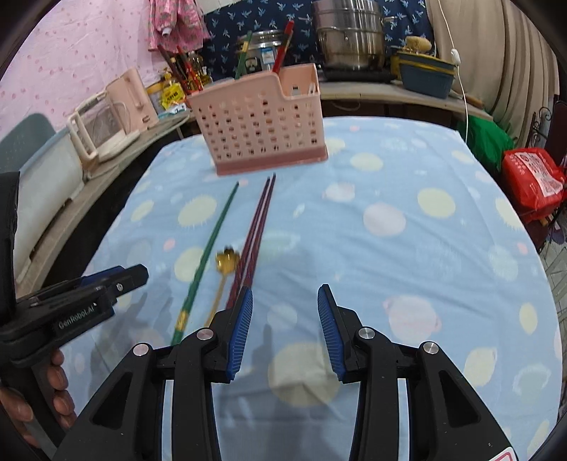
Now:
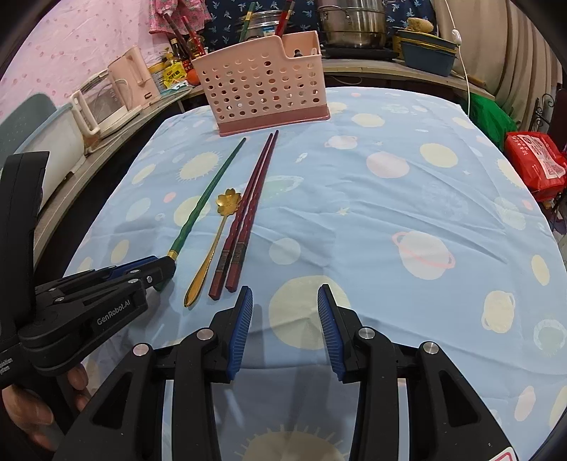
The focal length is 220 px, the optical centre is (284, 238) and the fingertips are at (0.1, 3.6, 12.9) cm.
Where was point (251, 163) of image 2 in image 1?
[249, 214]
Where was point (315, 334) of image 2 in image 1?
[309, 396]
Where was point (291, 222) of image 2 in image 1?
[288, 286]
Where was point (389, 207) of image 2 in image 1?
[383, 271]
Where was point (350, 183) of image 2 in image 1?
[347, 243]
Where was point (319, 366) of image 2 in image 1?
[313, 422]
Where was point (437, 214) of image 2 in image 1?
[429, 276]
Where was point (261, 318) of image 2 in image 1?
[261, 380]
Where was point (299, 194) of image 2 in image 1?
[296, 255]
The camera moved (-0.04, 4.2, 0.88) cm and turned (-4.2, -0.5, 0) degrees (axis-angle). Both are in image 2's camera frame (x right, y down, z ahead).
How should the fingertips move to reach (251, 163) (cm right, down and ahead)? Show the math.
Same point in image 1: (249, 214)
Lens distortion: too large to triangulate
Depth by eye ≈ 25.2 cm
Right of the camera ≈ -4.0 cm
Down from the camera ≈ -9.0 cm
Offset = (right, down, depth) - fingertips = (-4.0, -9.0, 25.2) - (0.1, 3.6, 12.9) = (-4.1, -12.6, 12.3) cm
Between the fingers? no
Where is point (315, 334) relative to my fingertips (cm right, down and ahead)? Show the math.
Same point in image 1: (309, 396)
Lens distortion: too large to triangulate
Depth by eye ≈ 12.4 cm
Right of the camera ≈ 1.9 cm
Down from the camera ≈ 5.9 cm
Offset = (right, down, depth) - fingertips = (1.9, 5.9, 12.4) - (0.1, 3.6, 12.9) = (1.8, 2.3, -0.5) cm
Between the fingers? no
